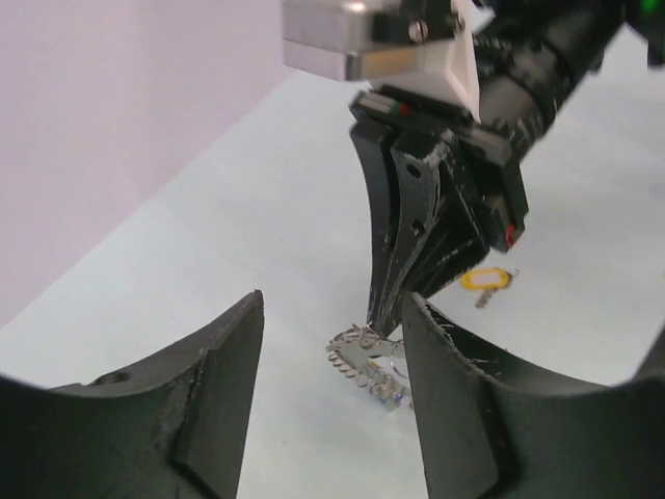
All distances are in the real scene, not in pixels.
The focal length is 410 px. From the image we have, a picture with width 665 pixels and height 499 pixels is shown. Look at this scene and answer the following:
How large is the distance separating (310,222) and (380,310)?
0.34 metres

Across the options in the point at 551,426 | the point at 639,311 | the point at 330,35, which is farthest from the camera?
the point at 639,311

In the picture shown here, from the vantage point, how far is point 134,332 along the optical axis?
535 millimetres

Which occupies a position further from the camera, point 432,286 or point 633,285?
point 633,285

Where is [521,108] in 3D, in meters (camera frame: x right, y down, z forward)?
(0.084, -0.065, 0.182)

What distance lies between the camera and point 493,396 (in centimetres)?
6.5

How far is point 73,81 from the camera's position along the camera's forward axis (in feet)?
1.78

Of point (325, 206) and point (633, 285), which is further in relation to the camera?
point (325, 206)

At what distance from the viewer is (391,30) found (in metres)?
0.13

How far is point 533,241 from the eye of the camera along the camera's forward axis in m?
0.45

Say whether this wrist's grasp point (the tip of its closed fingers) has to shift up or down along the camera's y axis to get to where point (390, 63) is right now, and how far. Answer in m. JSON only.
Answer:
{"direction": "up", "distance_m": 0.084}

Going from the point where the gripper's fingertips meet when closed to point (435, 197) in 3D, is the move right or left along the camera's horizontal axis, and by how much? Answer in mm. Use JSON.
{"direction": "right", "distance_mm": 46}

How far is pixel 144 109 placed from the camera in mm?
622

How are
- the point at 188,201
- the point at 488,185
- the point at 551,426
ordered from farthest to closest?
the point at 188,201 → the point at 488,185 → the point at 551,426

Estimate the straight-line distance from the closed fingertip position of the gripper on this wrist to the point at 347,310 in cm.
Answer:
32.3

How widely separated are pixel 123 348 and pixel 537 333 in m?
0.49

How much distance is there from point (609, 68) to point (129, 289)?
0.75 meters

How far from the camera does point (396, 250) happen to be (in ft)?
0.69

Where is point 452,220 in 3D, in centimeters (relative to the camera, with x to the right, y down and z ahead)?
(6.0, -1.6, 20.8)

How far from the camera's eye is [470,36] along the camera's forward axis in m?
0.14

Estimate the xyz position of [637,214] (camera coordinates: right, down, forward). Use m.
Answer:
(0.327, -0.041, 0.436)

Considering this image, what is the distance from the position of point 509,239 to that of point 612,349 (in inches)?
9.64

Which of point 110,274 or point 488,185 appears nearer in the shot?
point 488,185

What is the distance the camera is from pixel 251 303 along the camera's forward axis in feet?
0.44

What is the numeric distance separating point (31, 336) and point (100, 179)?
0.818ft

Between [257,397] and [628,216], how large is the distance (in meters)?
0.45

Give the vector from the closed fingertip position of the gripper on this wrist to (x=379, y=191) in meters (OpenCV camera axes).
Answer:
(0.024, -0.049, 0.057)
